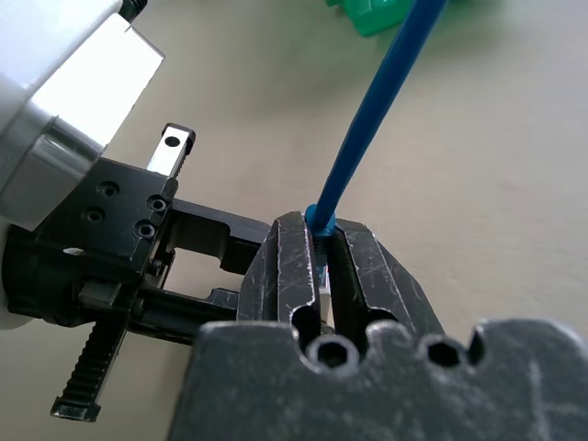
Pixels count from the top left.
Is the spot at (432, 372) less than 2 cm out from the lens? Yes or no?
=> no
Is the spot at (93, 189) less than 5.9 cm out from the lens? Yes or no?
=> no
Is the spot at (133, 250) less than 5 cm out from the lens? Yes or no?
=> no
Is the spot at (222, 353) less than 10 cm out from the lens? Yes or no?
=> yes
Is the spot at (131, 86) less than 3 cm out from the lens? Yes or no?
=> no
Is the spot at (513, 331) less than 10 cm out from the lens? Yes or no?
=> yes
